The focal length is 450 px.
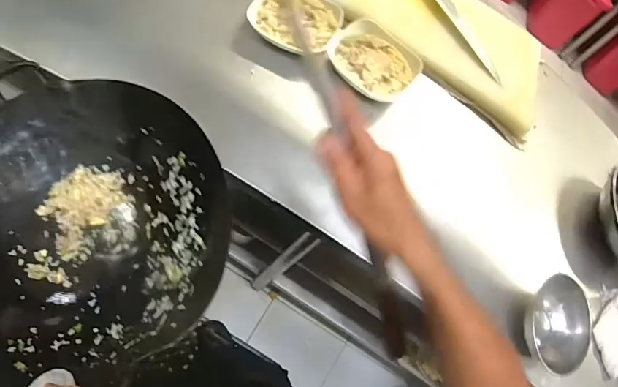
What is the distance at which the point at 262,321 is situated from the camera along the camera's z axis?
1390mm

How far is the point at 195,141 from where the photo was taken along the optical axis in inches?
22.99

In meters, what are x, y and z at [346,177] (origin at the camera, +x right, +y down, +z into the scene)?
(0.033, -0.014, 0.393)

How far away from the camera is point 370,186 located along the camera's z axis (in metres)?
0.386

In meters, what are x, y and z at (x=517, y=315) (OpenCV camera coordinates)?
(0.357, 0.180, 0.670)

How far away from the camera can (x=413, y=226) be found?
1.278 feet

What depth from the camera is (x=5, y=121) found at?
53.7cm

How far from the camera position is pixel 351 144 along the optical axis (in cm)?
40.0

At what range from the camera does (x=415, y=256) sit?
1.306 ft

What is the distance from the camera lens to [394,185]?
38.4 centimetres

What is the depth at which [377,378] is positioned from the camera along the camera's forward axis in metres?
1.354

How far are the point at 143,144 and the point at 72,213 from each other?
144 mm

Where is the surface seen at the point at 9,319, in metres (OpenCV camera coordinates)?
(-0.376, 0.156, 0.464)
